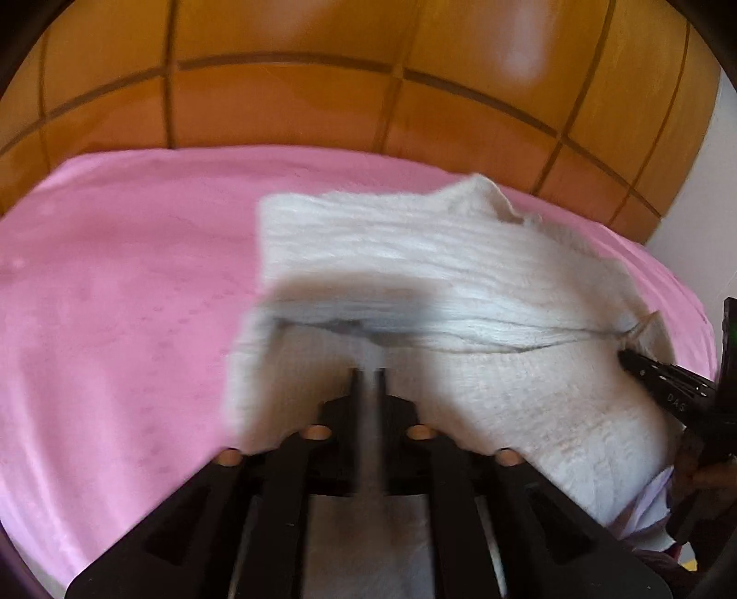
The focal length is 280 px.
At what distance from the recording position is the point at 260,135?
36.7 cm

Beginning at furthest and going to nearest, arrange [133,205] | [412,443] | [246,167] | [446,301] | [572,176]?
1. [572,176]
2. [246,167]
3. [133,205]
4. [446,301]
5. [412,443]

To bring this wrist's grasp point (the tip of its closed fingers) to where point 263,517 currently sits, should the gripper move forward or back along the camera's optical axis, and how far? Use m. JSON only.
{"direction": "back", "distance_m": 0.082}

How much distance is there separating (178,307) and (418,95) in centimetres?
43.8

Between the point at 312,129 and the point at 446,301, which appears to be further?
the point at 312,129

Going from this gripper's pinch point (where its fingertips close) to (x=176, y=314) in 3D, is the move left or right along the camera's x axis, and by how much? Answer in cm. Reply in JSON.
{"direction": "left", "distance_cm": 12.7}

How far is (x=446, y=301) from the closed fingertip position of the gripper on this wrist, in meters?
0.067

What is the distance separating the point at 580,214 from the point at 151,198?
2.922ft

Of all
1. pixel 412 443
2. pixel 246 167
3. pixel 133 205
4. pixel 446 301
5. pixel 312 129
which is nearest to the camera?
pixel 412 443

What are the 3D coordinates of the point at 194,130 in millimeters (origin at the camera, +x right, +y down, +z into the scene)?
(-279, -286, 326)

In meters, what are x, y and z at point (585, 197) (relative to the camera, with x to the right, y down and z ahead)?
(0.561, -0.285, 0.529)

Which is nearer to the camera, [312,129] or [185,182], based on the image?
[185,182]

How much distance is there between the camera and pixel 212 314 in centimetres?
16.5

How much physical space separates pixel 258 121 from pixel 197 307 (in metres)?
0.346

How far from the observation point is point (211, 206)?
0.757ft

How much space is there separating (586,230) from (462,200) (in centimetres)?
44.0

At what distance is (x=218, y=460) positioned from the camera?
6.5 cm

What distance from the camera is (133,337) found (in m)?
0.139

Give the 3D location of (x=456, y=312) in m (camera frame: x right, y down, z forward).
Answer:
(0.052, 0.002, 0.162)

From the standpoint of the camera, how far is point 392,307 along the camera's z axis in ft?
0.512

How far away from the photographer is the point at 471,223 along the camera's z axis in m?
0.221

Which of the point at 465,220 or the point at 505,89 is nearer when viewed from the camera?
the point at 465,220

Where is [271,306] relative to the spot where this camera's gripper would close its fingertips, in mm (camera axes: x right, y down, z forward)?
(-52, -36, 18)

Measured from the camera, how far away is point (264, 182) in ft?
0.882

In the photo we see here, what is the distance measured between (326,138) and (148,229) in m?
0.312

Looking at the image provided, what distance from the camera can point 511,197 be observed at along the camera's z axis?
44.4 cm

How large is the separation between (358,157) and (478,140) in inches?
9.17
